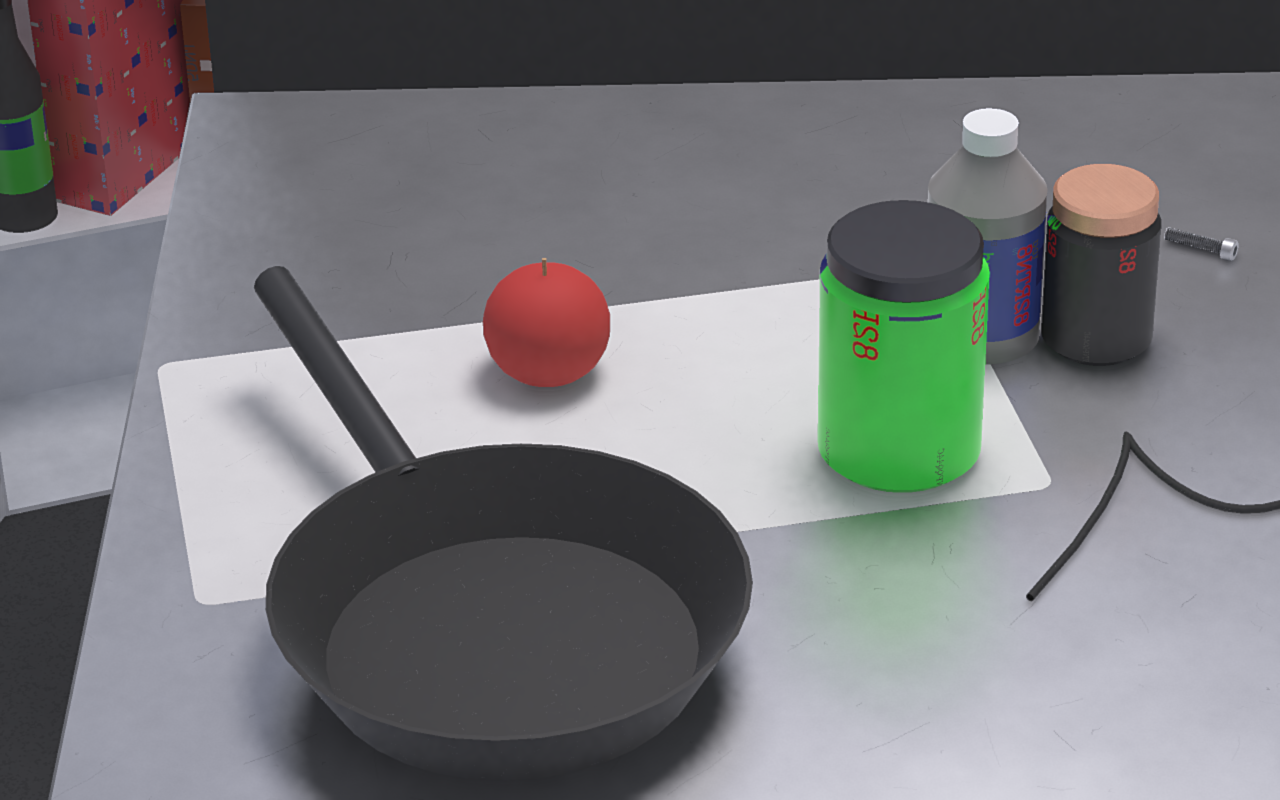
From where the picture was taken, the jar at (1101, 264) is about 1.88 meters away.
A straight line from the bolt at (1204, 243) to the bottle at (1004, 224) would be 0.19 meters long.
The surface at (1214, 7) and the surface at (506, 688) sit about 0.91 meters from each other.
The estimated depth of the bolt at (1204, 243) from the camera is 2.02 meters.
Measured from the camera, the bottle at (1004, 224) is 1.88 meters away.
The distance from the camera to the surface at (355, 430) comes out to 1.81 meters.
